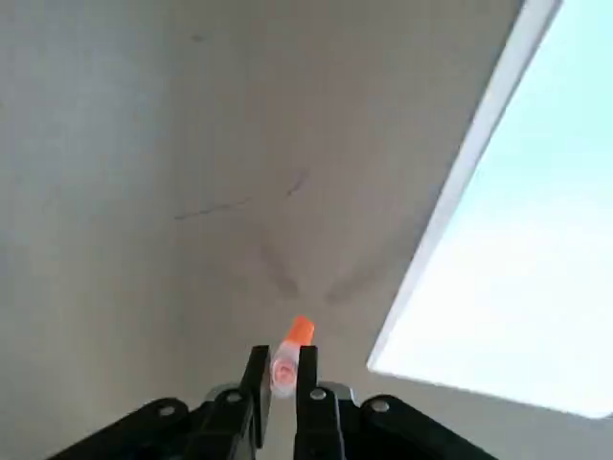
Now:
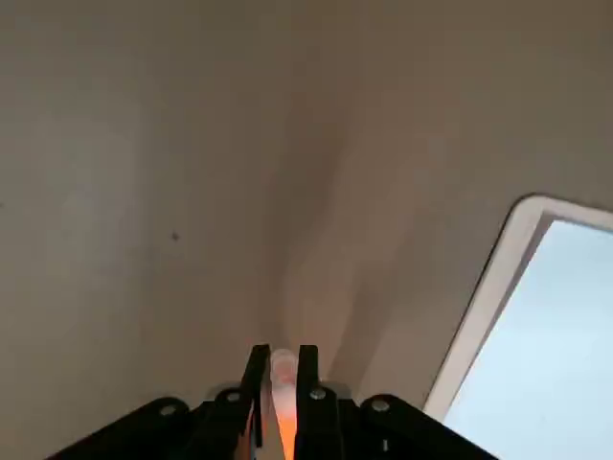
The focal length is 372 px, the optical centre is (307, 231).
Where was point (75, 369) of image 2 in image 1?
[115, 198]
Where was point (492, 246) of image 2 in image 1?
[514, 19]
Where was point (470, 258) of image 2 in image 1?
[491, 35]
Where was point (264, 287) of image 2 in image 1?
[291, 88]
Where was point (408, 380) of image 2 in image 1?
[425, 174]
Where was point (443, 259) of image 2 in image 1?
[465, 38]
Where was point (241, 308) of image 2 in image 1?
[270, 114]
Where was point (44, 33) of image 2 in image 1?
out of view
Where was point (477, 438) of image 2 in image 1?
[484, 224]
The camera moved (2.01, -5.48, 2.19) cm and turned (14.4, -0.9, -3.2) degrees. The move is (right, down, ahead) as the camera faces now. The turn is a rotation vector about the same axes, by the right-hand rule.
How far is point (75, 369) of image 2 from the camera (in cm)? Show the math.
In image 1: (115, 198)
Lens distortion: small
With the camera's turn undone = (115, 198) rotated by (-14.4, 0.9, 3.2) degrees = (121, 281)
Shift in y = 281 - 369 = -88 px
Pixels from centre = 281 - 231 = 50 px
Depth = (focal length * move down - pixels from centre * move ahead) / shift = (372 * (-5.48) - 50 * 2.19) / (-88) = (-2038.56 - 109.5) / (-88) = -2148.06 / (-88) = 24.4 cm
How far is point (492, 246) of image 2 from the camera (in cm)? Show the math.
In image 1: (514, 19)
Lens distortion: small
With the camera's turn undone = (514, 19) rotated by (-14.4, 0.9, 3.2) degrees = (509, 139)
Shift in y = 139 - 246 = -107 px
Pixels from centre = 139 - 231 = -92 px
Depth = (focal length * move down - pixels from centre * move ahead) / shift = (372 * (-5.48) - (-92) * 2.19) / (-107) = (-2038.56 - (-201.48)) / (-107) = -1837.08 / (-107) = 17.2 cm
